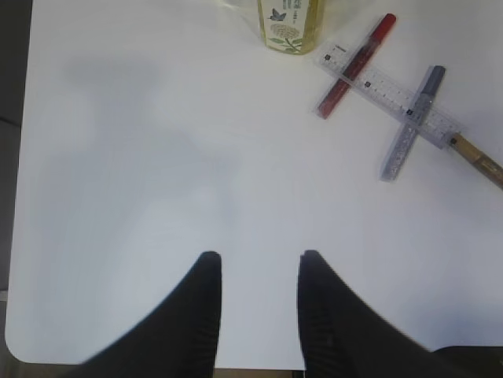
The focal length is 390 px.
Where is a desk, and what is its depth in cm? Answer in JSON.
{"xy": [142, 198], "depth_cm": 41.2}
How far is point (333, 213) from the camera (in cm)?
39.3
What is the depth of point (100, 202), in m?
0.415
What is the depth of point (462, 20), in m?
0.410
